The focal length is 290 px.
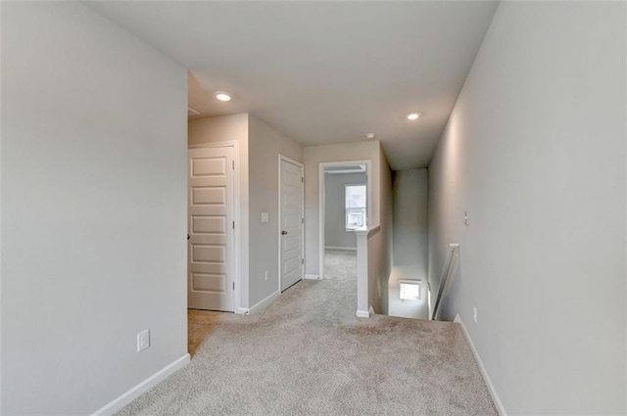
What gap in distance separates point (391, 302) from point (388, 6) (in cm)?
687

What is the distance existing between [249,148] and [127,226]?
1.77m

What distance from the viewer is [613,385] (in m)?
0.77

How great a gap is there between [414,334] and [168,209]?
232cm

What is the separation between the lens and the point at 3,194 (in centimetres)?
125

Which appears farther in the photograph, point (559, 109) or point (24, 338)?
point (24, 338)

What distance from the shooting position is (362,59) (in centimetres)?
215

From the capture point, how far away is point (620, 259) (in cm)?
73

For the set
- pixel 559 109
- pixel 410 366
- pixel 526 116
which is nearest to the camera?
pixel 559 109

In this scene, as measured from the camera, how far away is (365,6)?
1600 millimetres

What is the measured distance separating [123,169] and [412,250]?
7272 mm

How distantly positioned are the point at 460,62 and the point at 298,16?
130 cm

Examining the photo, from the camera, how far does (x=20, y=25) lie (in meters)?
1.32

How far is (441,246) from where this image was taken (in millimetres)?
4539

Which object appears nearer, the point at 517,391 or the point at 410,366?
the point at 517,391

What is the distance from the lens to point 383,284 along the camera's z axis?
5422 mm

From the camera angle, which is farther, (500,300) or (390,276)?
(390,276)

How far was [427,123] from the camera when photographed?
3.78m

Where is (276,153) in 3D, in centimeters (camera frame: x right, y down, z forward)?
(-50, -75, 404)

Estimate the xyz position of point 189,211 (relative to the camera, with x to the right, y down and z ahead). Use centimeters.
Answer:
(-147, 5, 349)

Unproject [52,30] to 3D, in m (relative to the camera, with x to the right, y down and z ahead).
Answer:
(-1.28, -0.87, 1.44)

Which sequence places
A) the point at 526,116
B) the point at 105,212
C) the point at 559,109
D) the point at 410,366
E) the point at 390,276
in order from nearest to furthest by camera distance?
the point at 559,109, the point at 526,116, the point at 105,212, the point at 410,366, the point at 390,276

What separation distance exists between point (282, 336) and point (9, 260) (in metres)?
2.00
